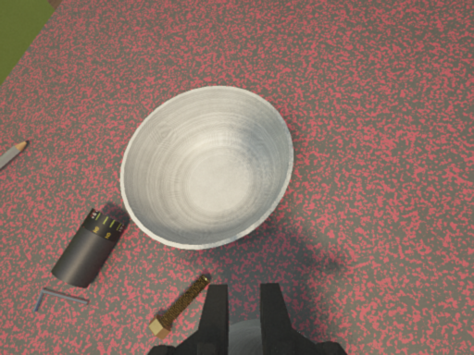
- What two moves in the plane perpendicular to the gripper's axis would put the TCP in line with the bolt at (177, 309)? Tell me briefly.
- That's 5.0 cm to the left and 8.8 cm down.
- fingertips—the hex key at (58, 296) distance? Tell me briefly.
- 22.4 cm away.
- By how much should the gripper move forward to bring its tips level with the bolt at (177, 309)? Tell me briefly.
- Around 8.3 cm forward.
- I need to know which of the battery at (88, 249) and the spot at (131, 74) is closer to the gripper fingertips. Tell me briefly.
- I'd say the battery at (88, 249).
